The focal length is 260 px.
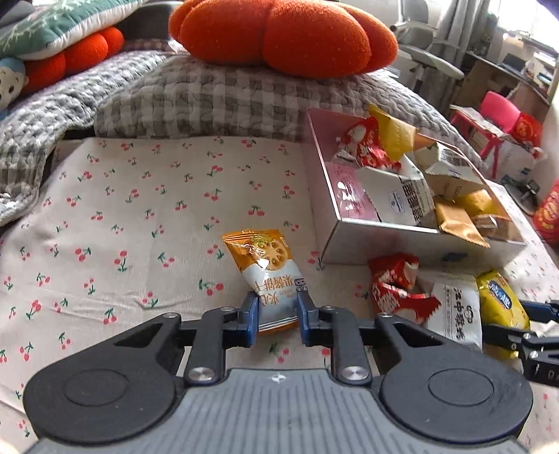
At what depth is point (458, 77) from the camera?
1.19m

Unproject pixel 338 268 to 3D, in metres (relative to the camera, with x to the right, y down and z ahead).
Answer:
(0.048, 0.024, 0.198)

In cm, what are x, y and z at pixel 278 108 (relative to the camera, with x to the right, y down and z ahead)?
(0.3, -16.0, 29.6)

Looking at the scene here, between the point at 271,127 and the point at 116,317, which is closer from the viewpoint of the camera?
the point at 116,317

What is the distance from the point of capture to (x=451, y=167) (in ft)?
0.72

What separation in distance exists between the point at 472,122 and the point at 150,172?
5.058 ft

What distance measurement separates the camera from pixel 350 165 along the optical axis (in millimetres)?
242

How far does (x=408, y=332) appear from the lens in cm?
8.2

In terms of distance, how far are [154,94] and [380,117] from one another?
0.916ft

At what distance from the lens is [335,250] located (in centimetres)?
18.4

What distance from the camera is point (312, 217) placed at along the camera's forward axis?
23.2cm

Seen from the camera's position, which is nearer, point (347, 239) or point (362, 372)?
point (362, 372)

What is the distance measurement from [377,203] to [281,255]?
3.90 inches

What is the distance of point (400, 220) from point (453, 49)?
7.341 ft

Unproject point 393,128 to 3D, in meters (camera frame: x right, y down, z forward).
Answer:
(0.136, -0.128, 0.264)

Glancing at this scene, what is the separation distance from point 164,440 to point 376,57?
0.42 meters

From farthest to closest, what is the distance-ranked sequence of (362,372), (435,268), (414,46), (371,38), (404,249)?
1. (414,46)
2. (371,38)
3. (435,268)
4. (404,249)
5. (362,372)

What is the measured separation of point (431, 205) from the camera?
7.86 inches

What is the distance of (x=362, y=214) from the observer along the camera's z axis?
19.8cm

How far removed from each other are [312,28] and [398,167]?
0.19m

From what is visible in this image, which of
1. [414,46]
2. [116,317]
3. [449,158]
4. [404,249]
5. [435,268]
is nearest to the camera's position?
[116,317]

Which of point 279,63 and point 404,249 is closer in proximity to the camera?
point 404,249

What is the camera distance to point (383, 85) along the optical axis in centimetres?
36.1
